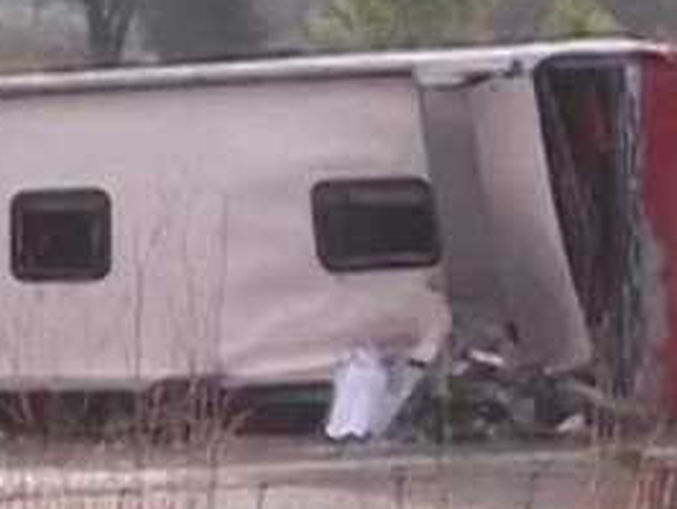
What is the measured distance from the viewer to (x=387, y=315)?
716 inches

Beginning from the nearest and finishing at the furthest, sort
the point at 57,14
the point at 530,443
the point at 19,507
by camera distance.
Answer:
the point at 19,507
the point at 530,443
the point at 57,14

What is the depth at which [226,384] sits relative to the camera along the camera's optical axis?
17.9 meters

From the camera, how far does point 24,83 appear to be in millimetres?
18930

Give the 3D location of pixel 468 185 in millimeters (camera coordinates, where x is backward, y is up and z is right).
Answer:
(-18270, 381, 718)

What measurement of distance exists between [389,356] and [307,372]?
0.54 metres

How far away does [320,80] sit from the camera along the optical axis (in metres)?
18.1

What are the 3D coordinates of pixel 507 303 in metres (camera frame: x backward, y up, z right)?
(-18.37, -0.27, 0.93)

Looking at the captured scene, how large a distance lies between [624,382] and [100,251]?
3.14m

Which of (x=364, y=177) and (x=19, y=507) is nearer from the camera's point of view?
(x=19, y=507)

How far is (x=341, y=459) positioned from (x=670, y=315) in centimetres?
284

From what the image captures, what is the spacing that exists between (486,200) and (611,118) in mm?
828

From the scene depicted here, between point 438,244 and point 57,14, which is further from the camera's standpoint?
point 57,14

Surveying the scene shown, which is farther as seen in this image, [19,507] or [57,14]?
[57,14]

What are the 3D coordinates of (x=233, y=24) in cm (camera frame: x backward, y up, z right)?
(-4001, 279, -127)

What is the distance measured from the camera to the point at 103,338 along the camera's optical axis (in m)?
18.6

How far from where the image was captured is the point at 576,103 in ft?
59.9

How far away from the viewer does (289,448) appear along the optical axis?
56.7ft

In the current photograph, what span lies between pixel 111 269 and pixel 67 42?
76.3ft

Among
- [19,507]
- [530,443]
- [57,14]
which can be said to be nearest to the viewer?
[19,507]

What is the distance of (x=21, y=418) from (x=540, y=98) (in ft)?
11.3

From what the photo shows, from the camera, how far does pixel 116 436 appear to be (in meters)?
12.1

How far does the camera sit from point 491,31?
4455cm
